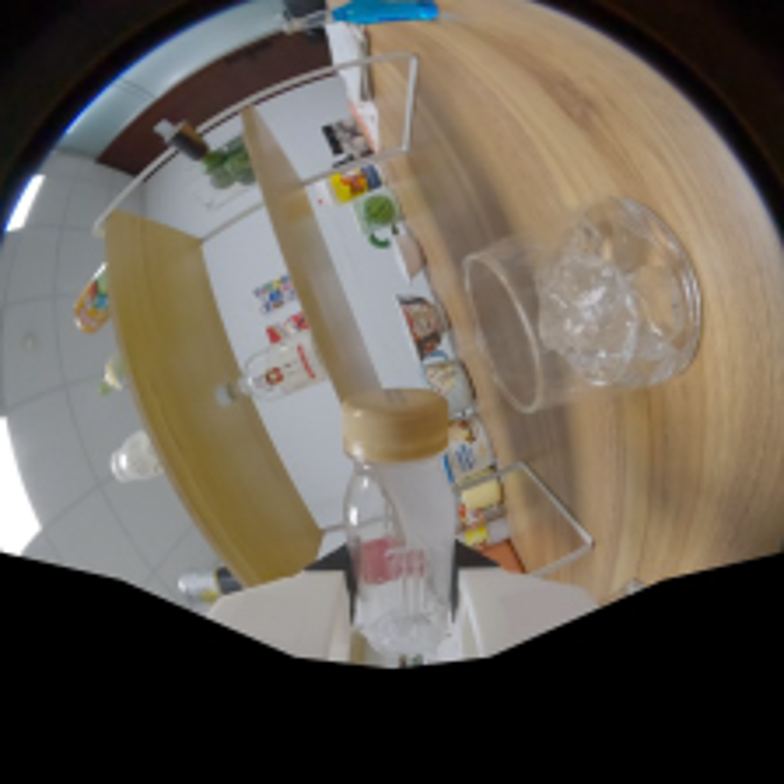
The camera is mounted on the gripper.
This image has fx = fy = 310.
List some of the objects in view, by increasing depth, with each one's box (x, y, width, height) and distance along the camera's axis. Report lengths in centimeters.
1. yellow food package: [329, 172, 39, 31]; 53.6 cm
2. yellow food package: [462, 469, 42, 42]; 63.4 cm

